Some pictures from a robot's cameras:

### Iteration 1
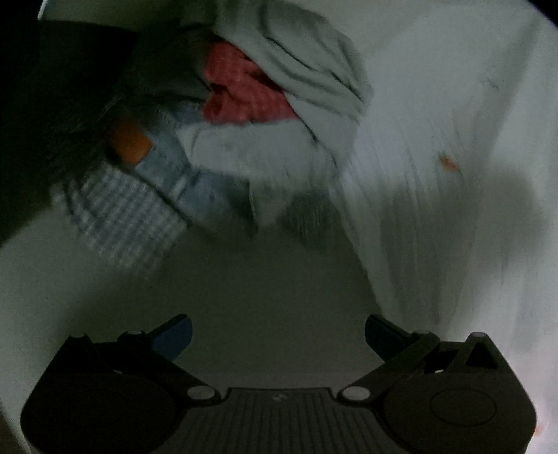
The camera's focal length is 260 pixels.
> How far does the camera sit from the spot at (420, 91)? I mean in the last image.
20 inches

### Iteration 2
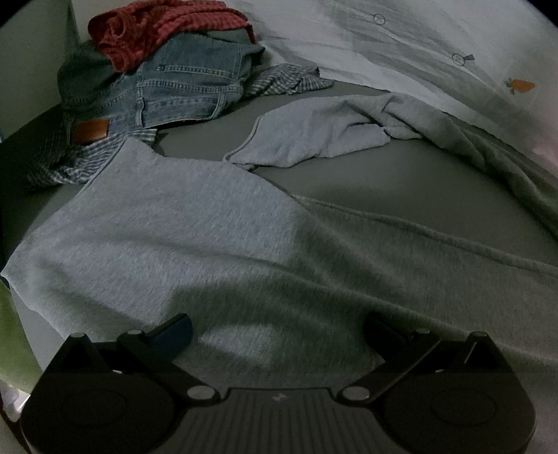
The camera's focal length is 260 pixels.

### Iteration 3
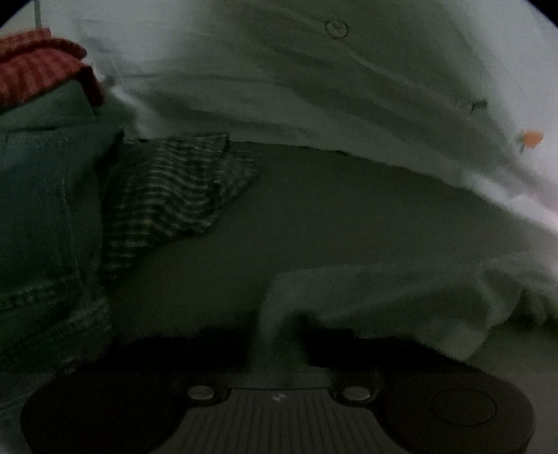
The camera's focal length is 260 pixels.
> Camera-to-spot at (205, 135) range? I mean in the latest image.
12 inches
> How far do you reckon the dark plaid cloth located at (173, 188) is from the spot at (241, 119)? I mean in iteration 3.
8 inches
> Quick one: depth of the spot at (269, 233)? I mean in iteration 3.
9 inches
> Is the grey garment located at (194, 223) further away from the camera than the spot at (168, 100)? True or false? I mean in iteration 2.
False
